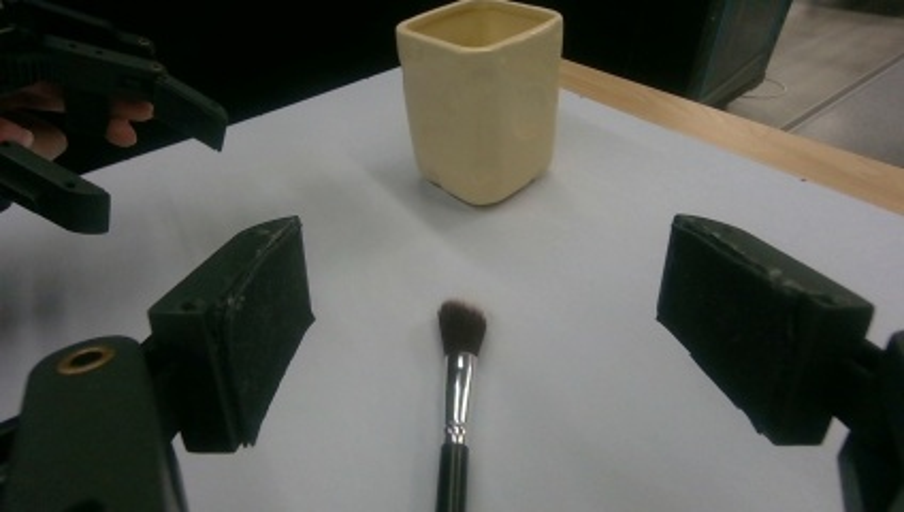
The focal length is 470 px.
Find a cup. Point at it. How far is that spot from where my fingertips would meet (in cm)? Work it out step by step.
Where the fingertips would meet: pixel (487, 282), depth ~ 11.2 cm
Cup: pixel (499, 94), depth ~ 26.7 cm
Ahead = object depth - fingertip depth = 26.7 - 11.2 = 15.5 cm
Right of the fingertips ~ 1.9 cm
Down from the fingertips ~ -9.9 cm
Distance = sqrt(ahead**2 + right**2 + down**2) = sqrt(15.5**2 + 1.9**2 + (-9.9)**2) = 18.5 cm
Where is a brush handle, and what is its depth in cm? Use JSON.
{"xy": [453, 455], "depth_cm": 18.8}
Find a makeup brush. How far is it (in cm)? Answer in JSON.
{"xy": [463, 323], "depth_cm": 23.6}
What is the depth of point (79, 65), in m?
0.22
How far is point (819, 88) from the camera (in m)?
1.88
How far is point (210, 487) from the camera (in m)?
0.20
